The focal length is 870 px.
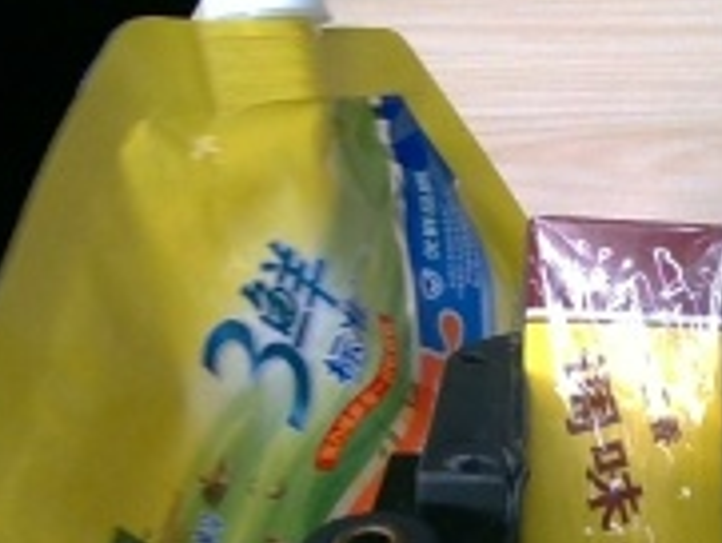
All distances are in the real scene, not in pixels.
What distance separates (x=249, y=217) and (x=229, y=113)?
0.65 inches

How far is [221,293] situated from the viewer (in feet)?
0.48

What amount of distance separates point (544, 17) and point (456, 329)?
244mm

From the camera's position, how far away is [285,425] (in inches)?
6.07

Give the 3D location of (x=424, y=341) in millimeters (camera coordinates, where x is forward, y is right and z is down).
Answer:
(180, 14, 14)

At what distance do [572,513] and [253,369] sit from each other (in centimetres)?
7.5

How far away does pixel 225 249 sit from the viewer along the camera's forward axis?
147 millimetres

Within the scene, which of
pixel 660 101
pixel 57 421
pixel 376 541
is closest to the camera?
pixel 376 541

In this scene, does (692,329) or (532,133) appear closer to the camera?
(692,329)

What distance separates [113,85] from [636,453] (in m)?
0.09

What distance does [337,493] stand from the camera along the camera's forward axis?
161 mm

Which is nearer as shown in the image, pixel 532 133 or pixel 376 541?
pixel 376 541

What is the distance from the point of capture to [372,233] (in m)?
0.17

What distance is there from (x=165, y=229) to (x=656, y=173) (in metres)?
0.23

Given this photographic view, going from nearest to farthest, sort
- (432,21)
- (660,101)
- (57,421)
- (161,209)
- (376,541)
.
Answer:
(376,541)
(57,421)
(161,209)
(660,101)
(432,21)

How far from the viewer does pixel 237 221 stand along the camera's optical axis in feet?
0.48

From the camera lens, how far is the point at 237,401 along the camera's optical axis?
0.15 m

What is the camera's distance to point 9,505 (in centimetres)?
11.1

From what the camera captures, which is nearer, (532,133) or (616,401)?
(616,401)

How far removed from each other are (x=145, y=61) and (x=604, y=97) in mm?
255

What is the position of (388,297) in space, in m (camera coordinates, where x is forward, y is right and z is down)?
(0.172, 0.006, 0.005)

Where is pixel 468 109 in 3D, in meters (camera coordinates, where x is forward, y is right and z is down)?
(0.392, 0.049, -0.072)

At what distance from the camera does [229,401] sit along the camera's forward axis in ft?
0.48
